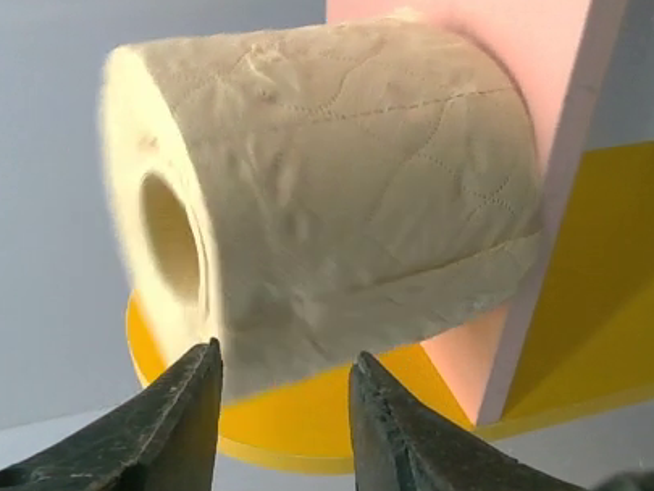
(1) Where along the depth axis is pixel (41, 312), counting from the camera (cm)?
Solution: 55.8
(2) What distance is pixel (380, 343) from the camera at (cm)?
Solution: 19.6
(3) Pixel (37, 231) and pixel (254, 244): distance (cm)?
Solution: 41.6
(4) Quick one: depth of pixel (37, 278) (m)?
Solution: 0.538
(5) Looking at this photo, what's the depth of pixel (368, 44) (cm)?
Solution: 19.5
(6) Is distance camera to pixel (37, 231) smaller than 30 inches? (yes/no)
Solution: yes
